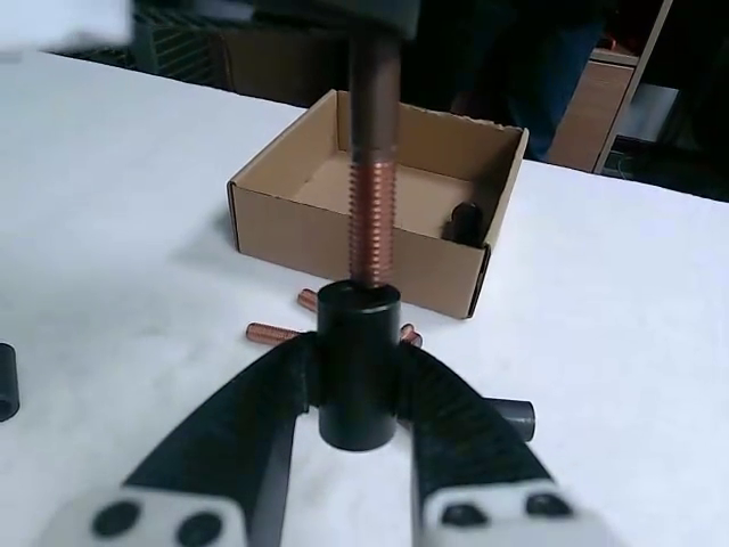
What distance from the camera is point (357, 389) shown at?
0.400ft

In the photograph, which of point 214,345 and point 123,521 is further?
point 214,345

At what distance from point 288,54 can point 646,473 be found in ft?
4.032

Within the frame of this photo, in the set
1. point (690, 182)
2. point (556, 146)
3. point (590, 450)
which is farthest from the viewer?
point (690, 182)

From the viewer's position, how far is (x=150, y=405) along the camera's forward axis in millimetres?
237

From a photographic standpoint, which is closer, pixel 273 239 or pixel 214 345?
pixel 214 345

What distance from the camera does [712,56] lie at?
1393 mm

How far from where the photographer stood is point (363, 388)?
4.80 inches

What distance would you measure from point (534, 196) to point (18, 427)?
35.5cm

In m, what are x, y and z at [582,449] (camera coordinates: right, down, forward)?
(0.095, 0.080, 0.235)

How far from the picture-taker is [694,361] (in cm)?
28.0

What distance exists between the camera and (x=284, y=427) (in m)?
0.101

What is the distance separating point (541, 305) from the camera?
0.307 meters

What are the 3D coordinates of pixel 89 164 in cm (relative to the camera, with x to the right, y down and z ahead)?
(-21.7, -8.3, 39.2)

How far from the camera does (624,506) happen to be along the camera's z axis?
0.709 ft

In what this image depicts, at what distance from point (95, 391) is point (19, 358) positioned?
47 millimetres

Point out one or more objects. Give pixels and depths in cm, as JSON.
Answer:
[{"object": "black sleeve", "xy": [359, 365], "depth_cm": 12.0}]

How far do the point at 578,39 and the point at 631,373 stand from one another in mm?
738
